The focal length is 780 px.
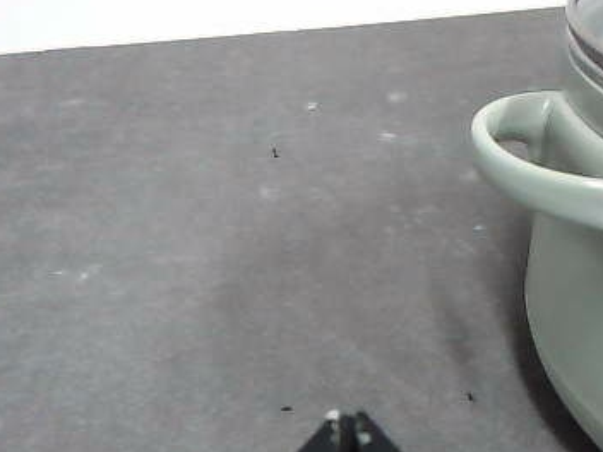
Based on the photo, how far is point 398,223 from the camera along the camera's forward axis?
1.404 feet

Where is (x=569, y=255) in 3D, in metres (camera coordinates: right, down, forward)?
(0.084, 0.009, 0.239)

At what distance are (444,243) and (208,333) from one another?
134 millimetres

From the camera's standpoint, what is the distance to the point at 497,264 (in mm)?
383

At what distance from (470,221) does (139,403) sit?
0.669 ft

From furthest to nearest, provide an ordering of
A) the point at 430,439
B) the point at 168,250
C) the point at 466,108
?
the point at 466,108 > the point at 168,250 > the point at 430,439

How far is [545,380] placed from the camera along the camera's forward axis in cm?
30.7

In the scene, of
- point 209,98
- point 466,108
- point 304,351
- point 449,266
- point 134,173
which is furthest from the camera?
point 209,98

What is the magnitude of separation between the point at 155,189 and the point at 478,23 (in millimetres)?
394

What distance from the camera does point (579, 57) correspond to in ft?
0.762

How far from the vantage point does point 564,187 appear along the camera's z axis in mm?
190

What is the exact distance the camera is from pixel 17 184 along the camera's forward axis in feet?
1.684

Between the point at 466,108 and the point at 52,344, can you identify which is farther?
the point at 466,108

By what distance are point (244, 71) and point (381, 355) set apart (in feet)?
1.297

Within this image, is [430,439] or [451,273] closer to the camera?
[430,439]

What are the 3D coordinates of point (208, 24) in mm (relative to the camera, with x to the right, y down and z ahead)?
(-88, -191, 767)

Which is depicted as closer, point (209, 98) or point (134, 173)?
point (134, 173)

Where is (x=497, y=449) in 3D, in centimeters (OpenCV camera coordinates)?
(7.2, 8.2, 27.8)

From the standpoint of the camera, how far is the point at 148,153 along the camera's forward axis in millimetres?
538

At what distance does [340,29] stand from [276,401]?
515mm

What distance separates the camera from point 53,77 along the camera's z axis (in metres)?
0.696

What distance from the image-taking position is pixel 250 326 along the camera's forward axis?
358 millimetres

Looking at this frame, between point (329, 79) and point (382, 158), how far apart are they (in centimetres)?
15.6
